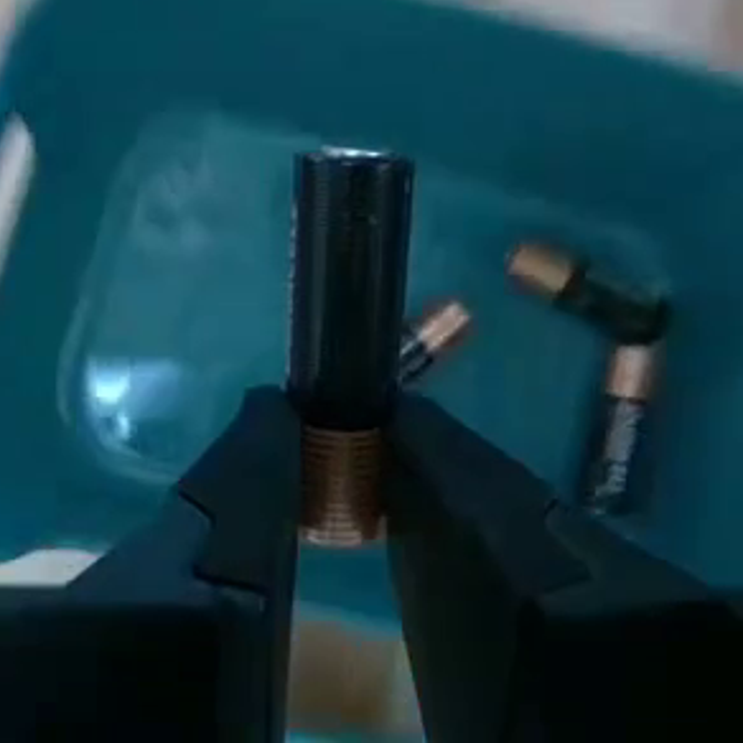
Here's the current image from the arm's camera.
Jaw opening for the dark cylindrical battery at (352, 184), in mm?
13 millimeters
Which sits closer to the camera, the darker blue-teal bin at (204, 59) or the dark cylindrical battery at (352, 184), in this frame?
Looks like the dark cylindrical battery.
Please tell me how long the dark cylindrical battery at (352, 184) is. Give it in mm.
About 32 millimeters.
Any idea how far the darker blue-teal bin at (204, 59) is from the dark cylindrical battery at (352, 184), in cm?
I get 15.6 centimeters.
